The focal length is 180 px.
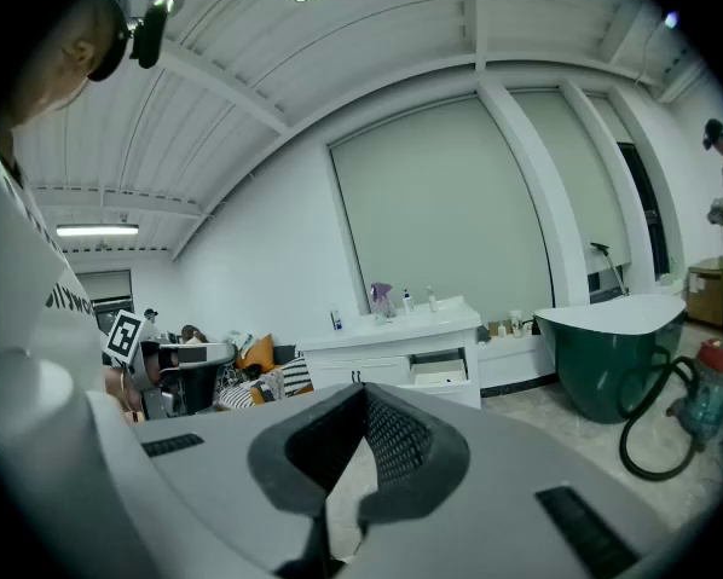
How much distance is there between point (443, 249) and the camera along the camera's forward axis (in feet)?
4.439

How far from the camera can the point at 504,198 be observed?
1141mm

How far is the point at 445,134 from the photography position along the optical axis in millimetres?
1261

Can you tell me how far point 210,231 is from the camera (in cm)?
236.0

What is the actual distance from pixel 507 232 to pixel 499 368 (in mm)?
1023

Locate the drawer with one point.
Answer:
(441, 370)

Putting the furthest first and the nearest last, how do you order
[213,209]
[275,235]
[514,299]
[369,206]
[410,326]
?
1. [213,209]
2. [275,235]
3. [369,206]
4. [514,299]
5. [410,326]

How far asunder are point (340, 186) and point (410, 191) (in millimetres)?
683

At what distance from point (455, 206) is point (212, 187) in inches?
119.34

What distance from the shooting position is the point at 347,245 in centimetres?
152.8

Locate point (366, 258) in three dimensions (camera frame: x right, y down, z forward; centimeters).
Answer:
(4.6, -27.6, 159.1)

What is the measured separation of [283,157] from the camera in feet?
5.615

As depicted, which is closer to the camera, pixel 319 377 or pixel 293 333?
pixel 319 377

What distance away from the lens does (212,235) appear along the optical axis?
7.672 ft

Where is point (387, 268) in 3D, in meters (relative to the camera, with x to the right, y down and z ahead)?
(0.218, -0.174, 1.527)

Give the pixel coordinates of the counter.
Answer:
(400,325)

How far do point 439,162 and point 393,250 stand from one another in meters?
0.870

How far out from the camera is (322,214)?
1536mm

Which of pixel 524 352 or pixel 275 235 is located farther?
pixel 275 235
